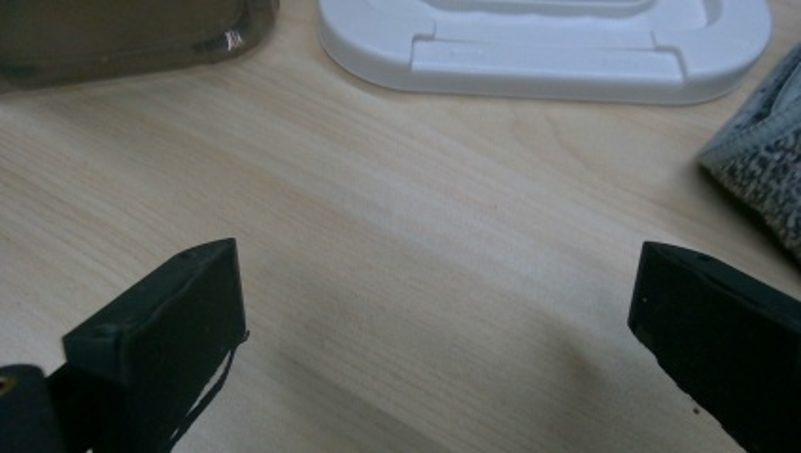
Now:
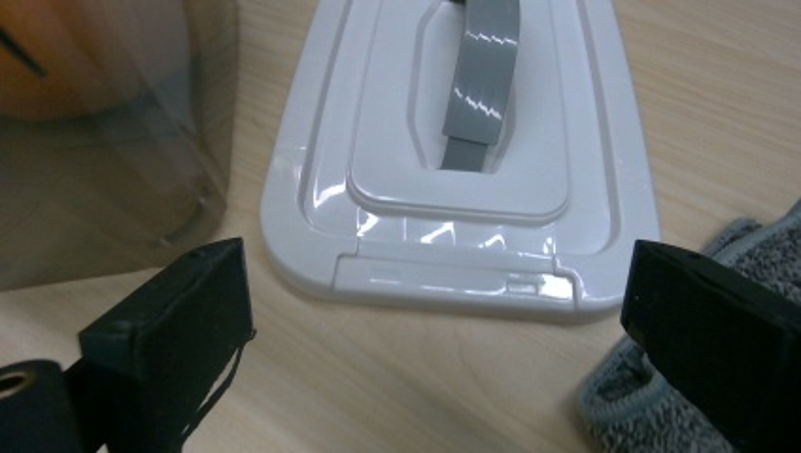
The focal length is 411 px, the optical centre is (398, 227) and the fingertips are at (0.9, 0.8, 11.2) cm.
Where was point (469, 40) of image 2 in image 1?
out of view
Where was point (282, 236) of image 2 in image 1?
[347, 19]
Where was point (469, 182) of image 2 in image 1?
out of view
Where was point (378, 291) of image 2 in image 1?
[461, 71]
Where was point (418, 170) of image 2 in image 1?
out of view
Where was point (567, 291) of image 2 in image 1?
[672, 66]
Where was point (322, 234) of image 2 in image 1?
[392, 15]
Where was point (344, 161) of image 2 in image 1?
out of view
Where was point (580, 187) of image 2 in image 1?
out of view
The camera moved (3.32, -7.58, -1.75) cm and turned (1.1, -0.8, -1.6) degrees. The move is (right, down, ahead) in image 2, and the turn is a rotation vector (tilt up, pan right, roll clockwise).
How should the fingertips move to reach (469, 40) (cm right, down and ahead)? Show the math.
In image 1: out of view, so can't triangulate
Depth: about 17.3 cm
Right of the camera = (x - centre x) * depth / focal length = (469 - 398) * 17.3 / 411 = 3.0 cm
Down from the camera = (y - centre y) * depth / focal length = (40 - 227) * 17.3 / 411 = -7.9 cm
From the fingertips = (right, down, depth) - fingertips = (3.0, -7.9, 17.3) - (0.9, 0.8, 11.2) = (2.1, -8.7, 6.1) cm
Is that point where the fingertips would close? no
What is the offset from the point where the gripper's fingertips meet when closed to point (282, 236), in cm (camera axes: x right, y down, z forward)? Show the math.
In image 1: (347, 19)
Lens distortion: small
Without the rotation = (347, 19) rotated by (-1.1, 0.8, 1.6) degrees = (359, 28)
Parallax in y = 28 - 236 = -208 px
Pixels from centre = 28 - 227 = -199 px
Depth = (focal length * move down - pixels from centre * move ahead) / parallax = (411 * (-7.58) - (-199) * (-1.75)) / (-208) = (-3115.38 - 348.25) / (-208) = -3463.63 / (-208) = 16.7 cm
Right of the camera = (x - centre x) * depth / focal length = (282 - 398) * 16.7 / 411 = -4.7 cm
Down from the camera = (y - centre y) * depth / focal length = (236 - 227) * 16.7 / 411 = 0.4 cm
From the fingertips = (right, down, depth) - fingertips = (-4.7, 0.4, 16.7) - (0.9, 0.8, 11.2) = (-5.6, -0.4, 5.5) cm
Is that point where the fingertips would close? no
